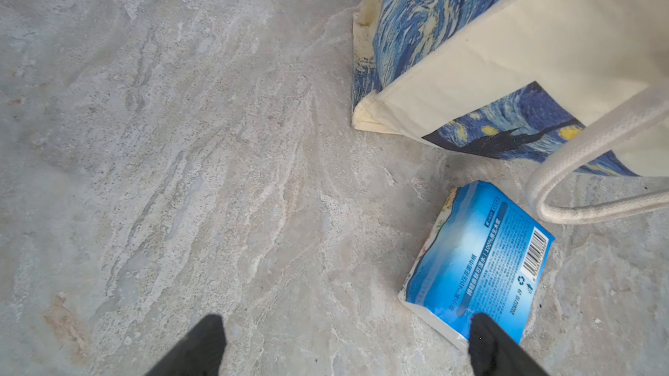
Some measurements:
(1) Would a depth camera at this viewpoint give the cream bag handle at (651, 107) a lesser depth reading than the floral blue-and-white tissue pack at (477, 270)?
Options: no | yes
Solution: yes
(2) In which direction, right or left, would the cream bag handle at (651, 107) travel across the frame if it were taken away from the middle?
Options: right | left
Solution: right
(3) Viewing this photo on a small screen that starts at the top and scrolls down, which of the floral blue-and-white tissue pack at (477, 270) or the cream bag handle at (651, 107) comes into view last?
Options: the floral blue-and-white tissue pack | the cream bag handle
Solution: the floral blue-and-white tissue pack
